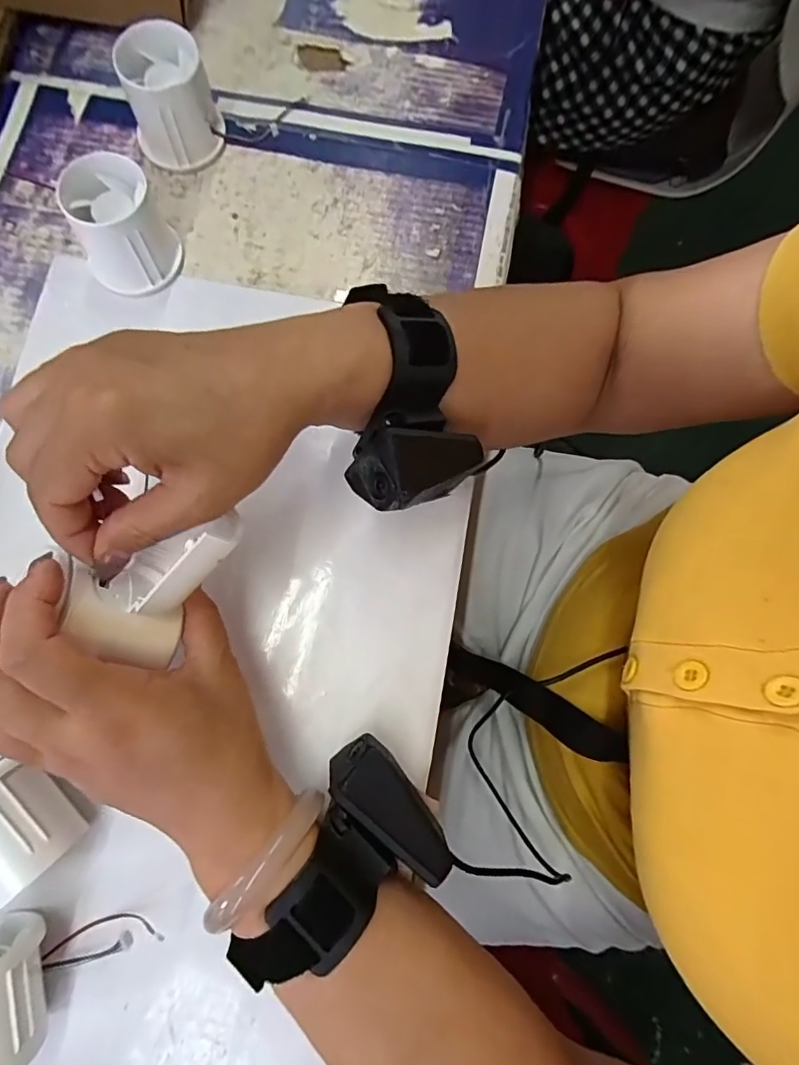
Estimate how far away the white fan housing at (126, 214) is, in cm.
30.6
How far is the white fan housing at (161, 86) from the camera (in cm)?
32.3
